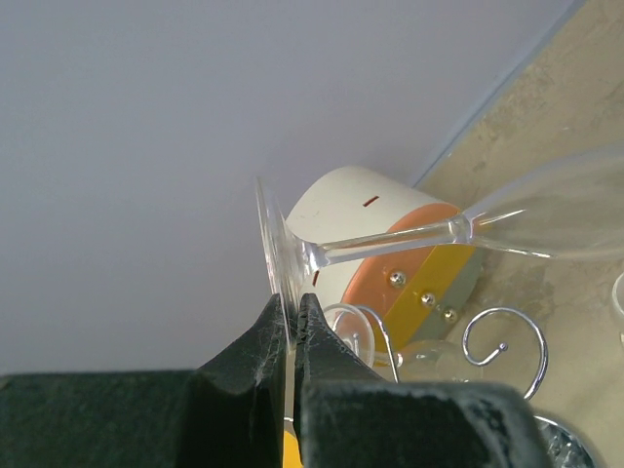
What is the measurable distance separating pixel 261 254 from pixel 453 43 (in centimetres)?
48.1

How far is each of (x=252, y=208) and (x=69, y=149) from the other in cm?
25.8

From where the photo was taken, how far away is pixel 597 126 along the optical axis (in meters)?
0.56

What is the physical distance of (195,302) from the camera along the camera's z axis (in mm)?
655

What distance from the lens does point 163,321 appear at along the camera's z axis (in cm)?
64.4

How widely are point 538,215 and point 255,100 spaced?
0.43m

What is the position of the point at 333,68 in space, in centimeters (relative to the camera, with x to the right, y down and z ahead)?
(2.5, -24.8, 55.6)

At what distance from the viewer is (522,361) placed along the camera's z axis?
1.647 ft

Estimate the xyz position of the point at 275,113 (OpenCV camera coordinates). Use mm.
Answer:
(-60, -180, 550)

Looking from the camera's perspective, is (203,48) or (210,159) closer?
(203,48)

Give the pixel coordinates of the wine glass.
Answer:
(390, 239)

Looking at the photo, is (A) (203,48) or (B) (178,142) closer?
(A) (203,48)

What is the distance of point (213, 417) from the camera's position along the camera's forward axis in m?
0.04

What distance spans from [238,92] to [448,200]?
0.40 metres

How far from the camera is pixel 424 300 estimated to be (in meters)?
0.47

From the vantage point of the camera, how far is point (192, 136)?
1.691ft

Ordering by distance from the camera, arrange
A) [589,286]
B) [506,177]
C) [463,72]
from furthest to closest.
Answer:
[463,72] → [506,177] → [589,286]

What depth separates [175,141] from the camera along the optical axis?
50.9 cm
